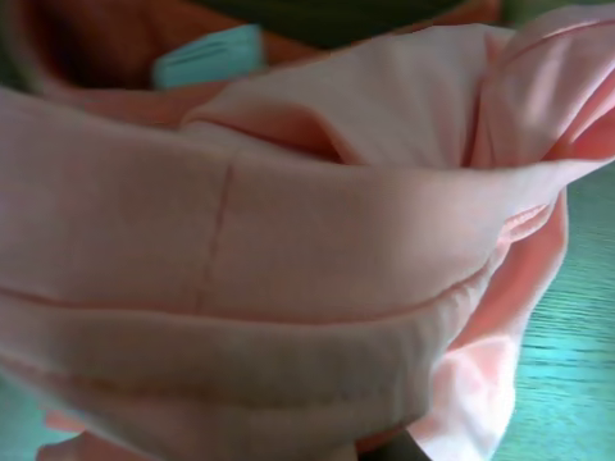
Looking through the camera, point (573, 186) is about 19.2 cm away.
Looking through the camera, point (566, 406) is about 23.9 cm away.
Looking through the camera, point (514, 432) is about 24.7 cm away.
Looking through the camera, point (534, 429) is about 24.5 cm away.
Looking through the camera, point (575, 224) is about 19.9 cm away.
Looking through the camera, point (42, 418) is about 25.4 cm away.
